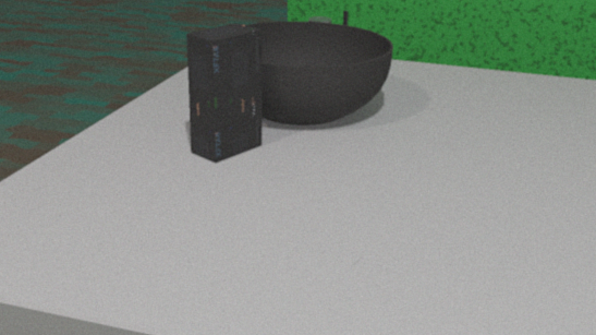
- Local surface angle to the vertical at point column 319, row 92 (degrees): 12
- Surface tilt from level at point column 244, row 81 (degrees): 90
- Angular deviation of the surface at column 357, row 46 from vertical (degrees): 9
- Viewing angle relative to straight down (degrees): 66
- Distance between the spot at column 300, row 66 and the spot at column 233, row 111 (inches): 7.9
